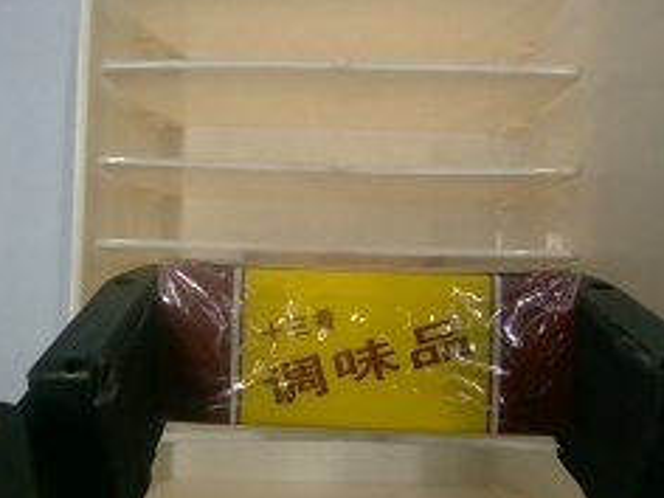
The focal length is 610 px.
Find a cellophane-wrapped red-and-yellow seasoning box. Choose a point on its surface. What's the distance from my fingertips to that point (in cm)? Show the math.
Where the fingertips would meet: pixel (339, 316), depth ≈ 11.2 cm
Cellophane-wrapped red-and-yellow seasoning box: pixel (302, 347), depth ≈ 7.9 cm
Ahead = object depth - fingertip depth = 7.9 - 11.2 = -3.3 cm
Right of the fingertips ≈ -0.7 cm
Down from the fingertips ≈ 0.2 cm
Straight-line distance = sqrt(ahead^2 + right^2 + down^2) = sqrt((-3.3)^2 + (-0.7)^2 + 0.2^2) = 3.4 cm
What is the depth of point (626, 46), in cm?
13.9
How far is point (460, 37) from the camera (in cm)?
18.2
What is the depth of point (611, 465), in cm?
7.6
